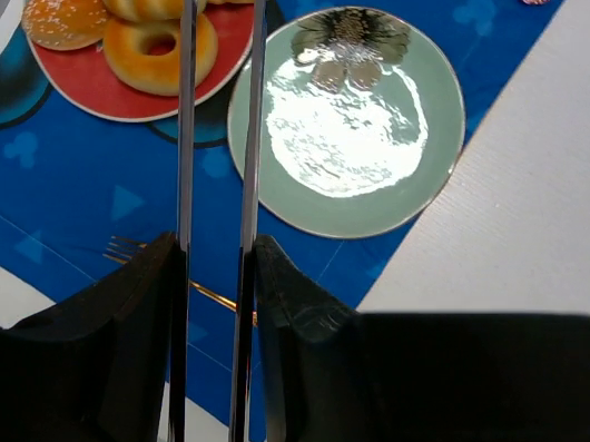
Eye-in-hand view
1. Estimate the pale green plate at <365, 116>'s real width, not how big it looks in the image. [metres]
Close to 0.168 metres.
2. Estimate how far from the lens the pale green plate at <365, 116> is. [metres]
Its depth is about 0.384 metres.
